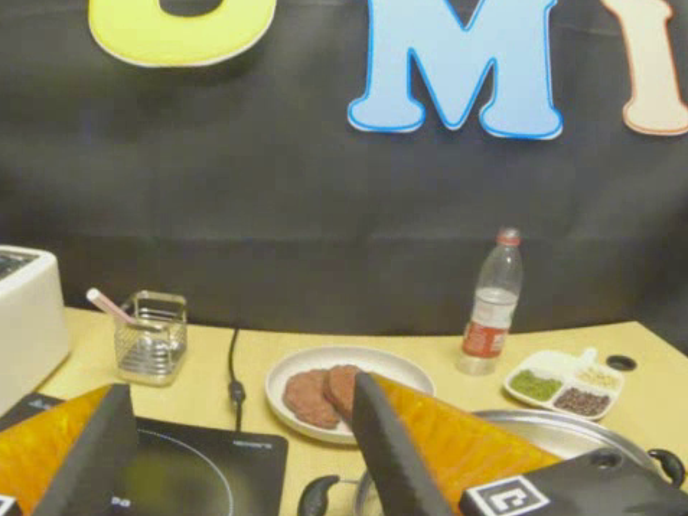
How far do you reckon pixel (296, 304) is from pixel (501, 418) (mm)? 417
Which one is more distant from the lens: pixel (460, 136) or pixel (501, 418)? pixel (460, 136)
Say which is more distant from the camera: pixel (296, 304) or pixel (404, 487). pixel (296, 304)
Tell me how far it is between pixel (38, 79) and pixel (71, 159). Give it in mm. 164
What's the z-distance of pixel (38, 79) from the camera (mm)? 561
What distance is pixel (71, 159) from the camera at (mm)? 620
